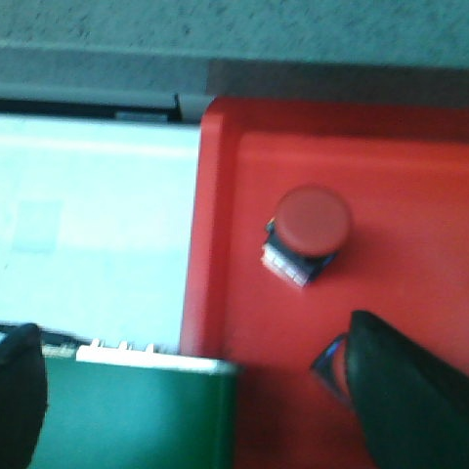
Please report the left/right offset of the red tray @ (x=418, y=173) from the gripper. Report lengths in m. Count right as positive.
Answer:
+0.147
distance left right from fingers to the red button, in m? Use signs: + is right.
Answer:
+0.058
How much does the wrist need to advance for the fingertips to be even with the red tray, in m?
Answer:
0.216
